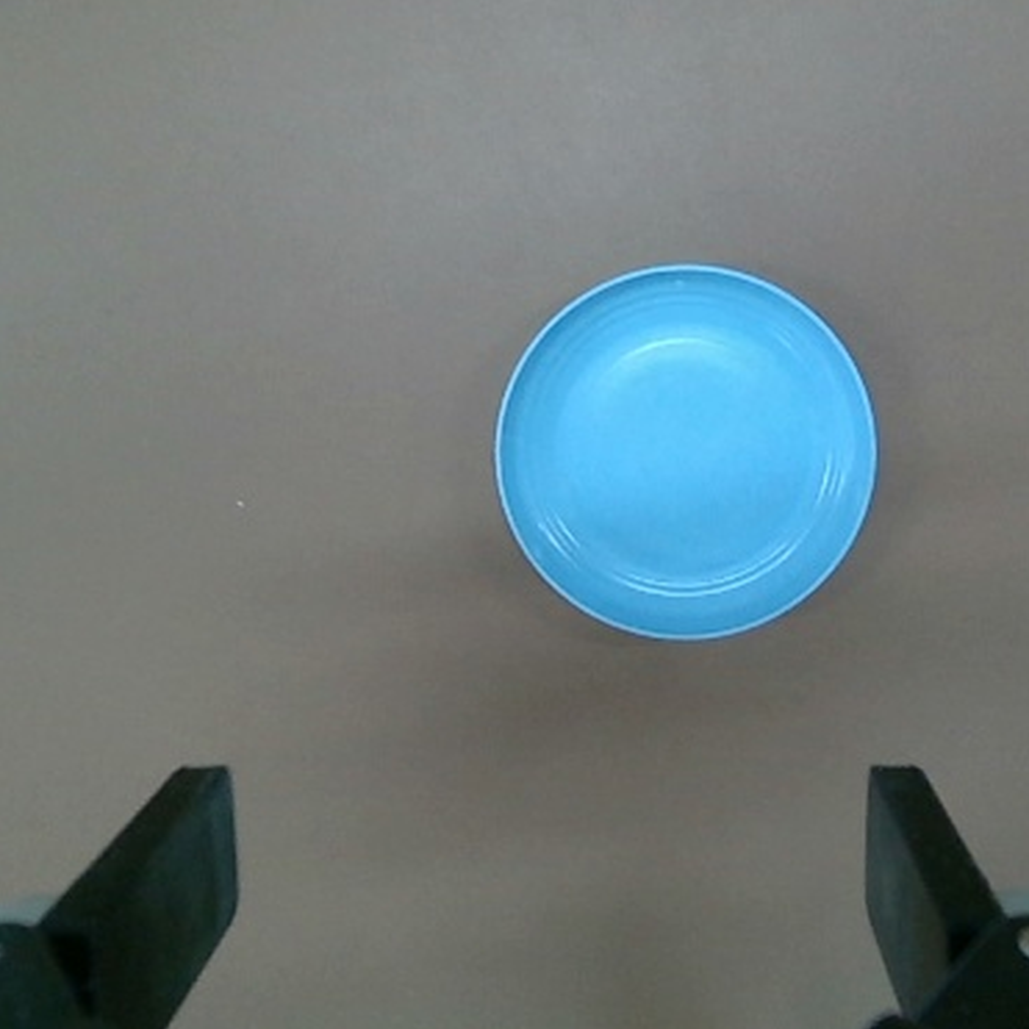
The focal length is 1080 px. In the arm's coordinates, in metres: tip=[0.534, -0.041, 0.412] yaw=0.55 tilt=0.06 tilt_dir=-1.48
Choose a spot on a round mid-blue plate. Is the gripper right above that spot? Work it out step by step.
Round mid-blue plate: pixel (683, 434)
Going straight down, the gripper lands at: (621, 394)
Gap right in the image ≈ 0.034 m
Gap up in the image ≈ -0.022 m
Image right, in the arm's axes = (cos(yaw), sin(yaw)) = (cos(0.55), sin(0.55)) = (0.853, 0.523)
Image up, in the arm's axes = (-sin(yaw), cos(yaw)) = (-0.523, 0.853)
Move = gap right × image right + gap up × image up = 0.034 × (0.853, 0.523) + (-0.022) × (-0.523, 0.853) = (0.041, -0.001) m
New position = tip + move = (0.534, -0.041) + (0.041, -0.001) = (0.575, -0.042) m
Distance to move = √(0.041² + (-0.001)²) = 0.041 m
Lined up (within 0.02 m)? 0.041 ≥ 0.02, so no
